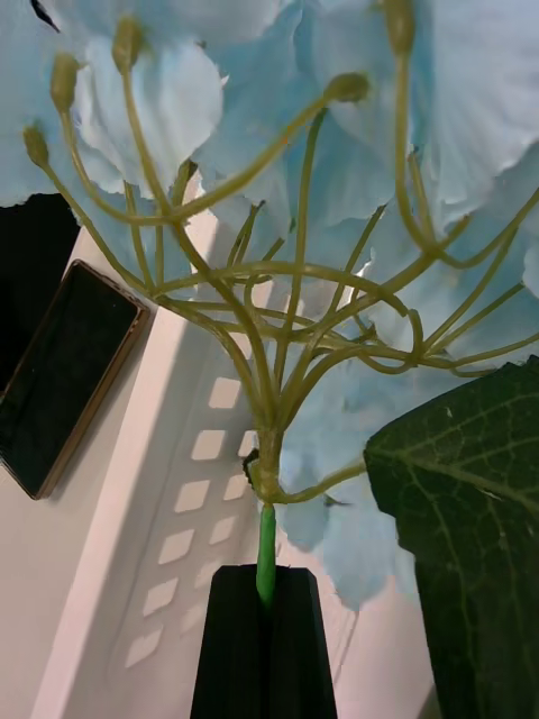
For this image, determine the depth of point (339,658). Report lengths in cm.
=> Roughly 23.0 centimetres.
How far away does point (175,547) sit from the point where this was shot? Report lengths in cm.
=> Roughly 20.5 centimetres.
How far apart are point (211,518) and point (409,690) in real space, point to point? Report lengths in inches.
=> Roughly 5.1 inches.
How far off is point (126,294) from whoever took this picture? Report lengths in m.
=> Roughly 0.308 metres.
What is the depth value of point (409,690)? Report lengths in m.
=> Roughly 0.216 metres.
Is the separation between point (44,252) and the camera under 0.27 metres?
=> Nope.
